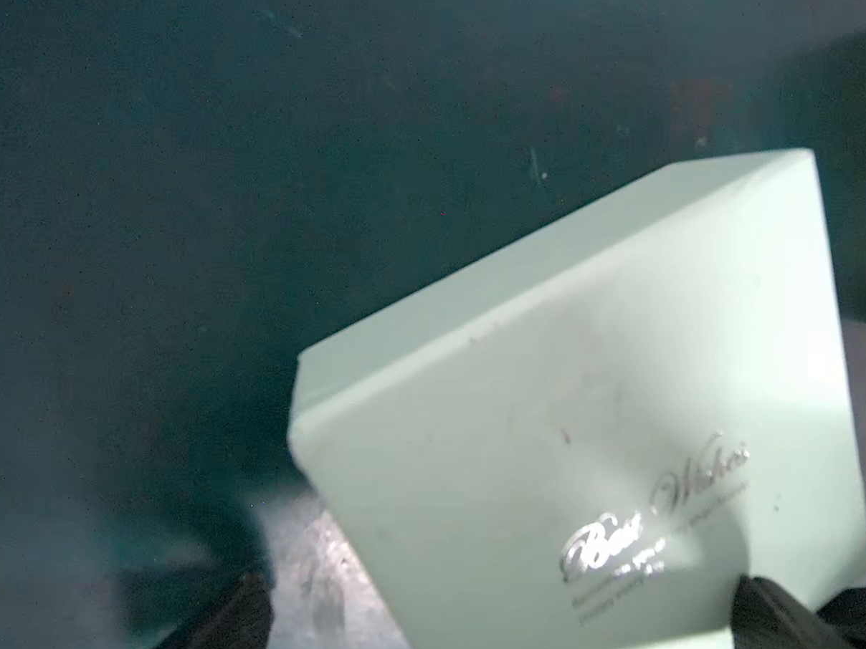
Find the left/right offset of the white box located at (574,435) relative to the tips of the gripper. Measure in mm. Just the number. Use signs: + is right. 11
